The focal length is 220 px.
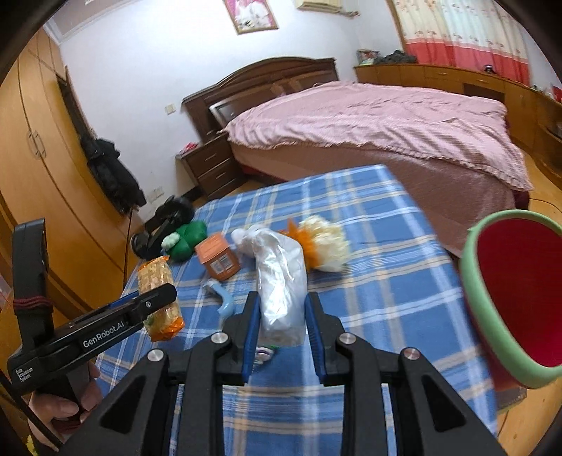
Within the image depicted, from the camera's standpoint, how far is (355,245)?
0.865 ft

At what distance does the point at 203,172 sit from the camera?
65.19 inches

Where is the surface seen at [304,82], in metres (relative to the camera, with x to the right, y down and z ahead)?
(0.270, -1.908, 2.009)

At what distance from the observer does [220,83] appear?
5.264 feet

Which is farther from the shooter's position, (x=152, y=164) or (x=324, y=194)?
(x=152, y=164)

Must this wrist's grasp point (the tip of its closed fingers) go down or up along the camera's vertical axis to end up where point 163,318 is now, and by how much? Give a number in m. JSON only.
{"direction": "down", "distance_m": 0.030}

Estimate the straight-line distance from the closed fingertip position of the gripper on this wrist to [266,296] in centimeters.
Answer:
1.7

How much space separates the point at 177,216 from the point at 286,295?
0.387 m

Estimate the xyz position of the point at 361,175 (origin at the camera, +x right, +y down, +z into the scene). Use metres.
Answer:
(0.153, -0.130, 0.380)

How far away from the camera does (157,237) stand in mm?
388

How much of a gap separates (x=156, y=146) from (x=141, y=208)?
2.003ft

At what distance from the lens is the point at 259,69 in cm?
172.5

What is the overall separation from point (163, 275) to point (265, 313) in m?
0.138

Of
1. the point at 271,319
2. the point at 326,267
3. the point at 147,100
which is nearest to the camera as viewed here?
the point at 271,319

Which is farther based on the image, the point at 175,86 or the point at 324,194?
the point at 175,86

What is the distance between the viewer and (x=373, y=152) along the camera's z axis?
0.706m

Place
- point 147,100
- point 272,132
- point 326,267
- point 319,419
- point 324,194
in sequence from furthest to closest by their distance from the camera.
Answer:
point 147,100 > point 272,132 > point 324,194 > point 326,267 > point 319,419

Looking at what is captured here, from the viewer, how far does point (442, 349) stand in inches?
5.38

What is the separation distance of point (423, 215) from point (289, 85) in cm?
241.2

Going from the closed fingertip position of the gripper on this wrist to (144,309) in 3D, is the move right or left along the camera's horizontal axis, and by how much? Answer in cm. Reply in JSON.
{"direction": "left", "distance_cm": 10.9}

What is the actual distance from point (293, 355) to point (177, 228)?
1.187 ft

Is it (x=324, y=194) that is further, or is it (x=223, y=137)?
(x=223, y=137)

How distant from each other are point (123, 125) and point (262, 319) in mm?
2125

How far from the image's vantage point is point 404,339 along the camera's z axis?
0.161 metres

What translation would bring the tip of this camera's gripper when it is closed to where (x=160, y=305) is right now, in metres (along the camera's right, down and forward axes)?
(-0.105, 0.017, 0.030)

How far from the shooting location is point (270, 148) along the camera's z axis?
4.048 ft

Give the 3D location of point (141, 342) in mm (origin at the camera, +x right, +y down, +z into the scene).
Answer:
(-215, 151, 254)
